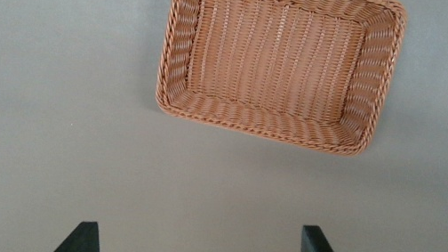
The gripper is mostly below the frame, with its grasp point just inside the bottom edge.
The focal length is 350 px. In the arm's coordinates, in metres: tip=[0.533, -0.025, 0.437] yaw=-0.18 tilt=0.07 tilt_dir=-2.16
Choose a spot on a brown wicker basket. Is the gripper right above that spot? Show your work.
Brown wicker basket: pixel (170, 56)
Going straight down, the gripper lands at: (223, 113)
Error right in the picture ≈ -0.079 m
Error up in the picture ≈ 0.092 m
Picture right, in the arm's axes = (cos(yaw), sin(yaw)) = (cos(-0.18), sin(-0.18)) = (0.984, -0.179)
Picture up, in the arm's axes = (-sin(yaw), cos(yaw)) = (0.179, 0.984)
Move = error right × picture right + error up × picture up = -0.079 × (0.984, -0.179) + 0.092 × (0.179, 0.984) = (-0.061, 0.105) m
Target = tip + move = (0.533, -0.025) + (-0.061, 0.105) = (0.472, 0.080) m
Length of the move = √((-0.061)² + 0.105²) = 0.121 m
Lined up (within 0.02 m)? 0.121 ≥ 0.02, so no
